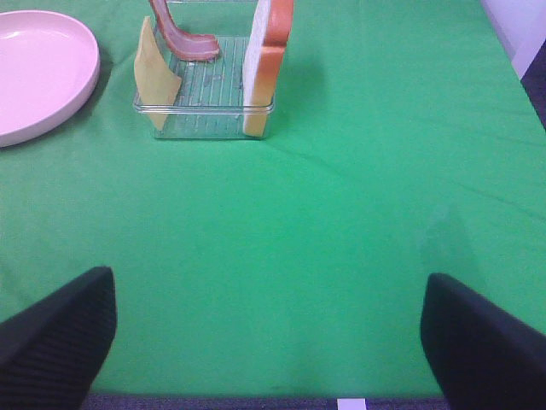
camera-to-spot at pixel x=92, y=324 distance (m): 0.104
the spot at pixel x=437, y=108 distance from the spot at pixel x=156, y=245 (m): 0.320
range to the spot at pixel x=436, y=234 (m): 0.371
